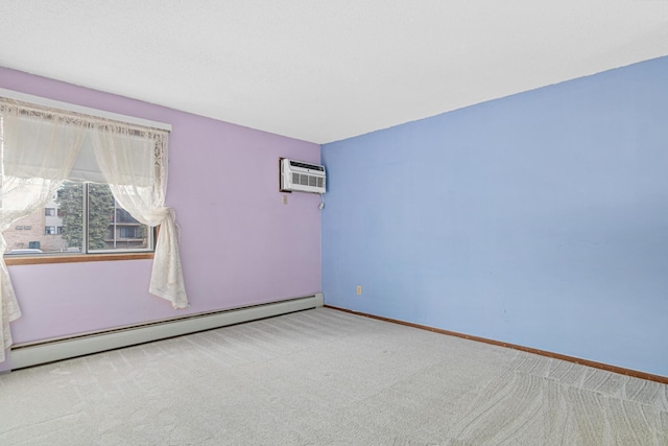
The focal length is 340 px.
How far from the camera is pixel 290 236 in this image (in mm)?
5008

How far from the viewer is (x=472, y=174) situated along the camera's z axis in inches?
148

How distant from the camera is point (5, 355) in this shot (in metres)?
2.78

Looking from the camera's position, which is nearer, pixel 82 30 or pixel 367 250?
pixel 82 30

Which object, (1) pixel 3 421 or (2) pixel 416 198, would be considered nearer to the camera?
(1) pixel 3 421

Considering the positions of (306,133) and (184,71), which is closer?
(184,71)

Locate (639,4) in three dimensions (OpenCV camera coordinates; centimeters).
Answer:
(186, -133, 209)

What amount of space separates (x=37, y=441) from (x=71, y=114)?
2.64 m

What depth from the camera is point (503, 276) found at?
138 inches

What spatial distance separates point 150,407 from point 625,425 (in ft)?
9.75

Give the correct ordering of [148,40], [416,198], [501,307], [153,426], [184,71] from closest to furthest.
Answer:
[153,426] < [148,40] < [184,71] < [501,307] < [416,198]

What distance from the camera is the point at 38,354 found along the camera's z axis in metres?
2.95

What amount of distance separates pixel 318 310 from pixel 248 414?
9.42 ft

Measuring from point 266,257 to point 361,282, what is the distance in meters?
1.37

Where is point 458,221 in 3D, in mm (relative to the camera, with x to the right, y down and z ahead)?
(1399, -12, 3859)

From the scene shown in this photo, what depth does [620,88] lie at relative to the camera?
9.46ft

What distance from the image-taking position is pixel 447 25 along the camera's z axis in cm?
230

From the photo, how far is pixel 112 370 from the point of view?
289 cm

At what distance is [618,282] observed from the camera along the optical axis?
9.39 feet

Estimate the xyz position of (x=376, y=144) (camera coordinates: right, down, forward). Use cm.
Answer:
(58, -107, 469)

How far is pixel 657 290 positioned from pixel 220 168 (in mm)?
4394

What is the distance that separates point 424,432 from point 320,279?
3.49 m

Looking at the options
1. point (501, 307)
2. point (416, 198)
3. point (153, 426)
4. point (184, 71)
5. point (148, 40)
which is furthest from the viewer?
point (416, 198)
